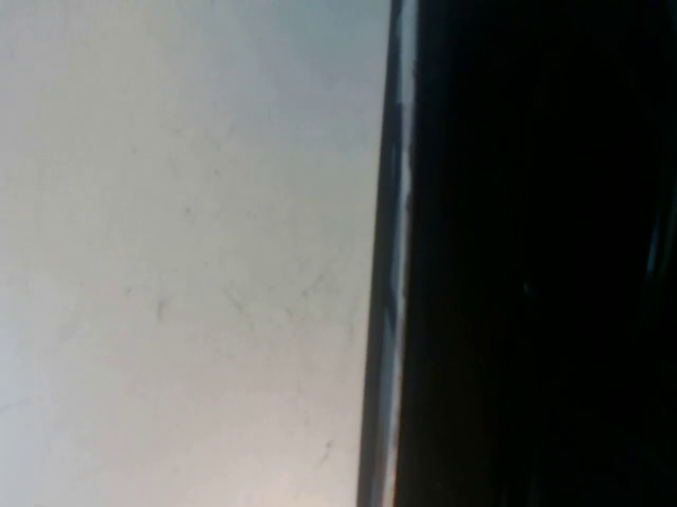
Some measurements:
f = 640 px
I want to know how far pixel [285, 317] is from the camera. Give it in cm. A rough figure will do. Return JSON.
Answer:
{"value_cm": 14}
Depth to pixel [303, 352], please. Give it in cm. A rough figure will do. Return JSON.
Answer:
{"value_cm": 14}
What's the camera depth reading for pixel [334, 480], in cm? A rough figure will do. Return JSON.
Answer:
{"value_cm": 14}
